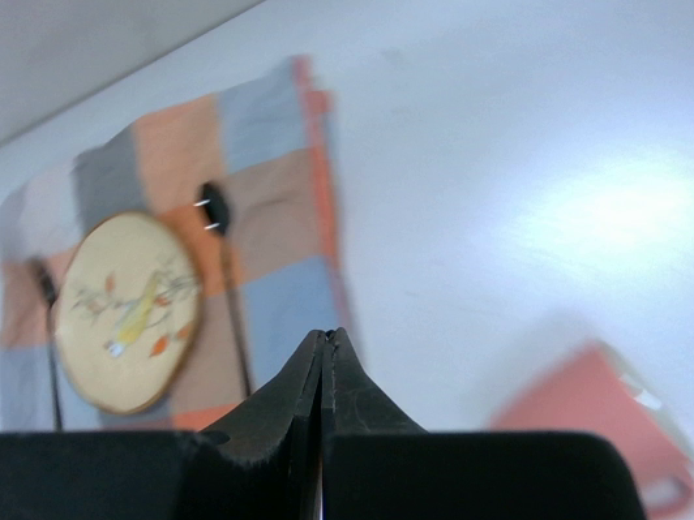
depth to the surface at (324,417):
83 mm
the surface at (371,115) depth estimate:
440 mm
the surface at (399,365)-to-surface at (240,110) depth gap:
70 mm
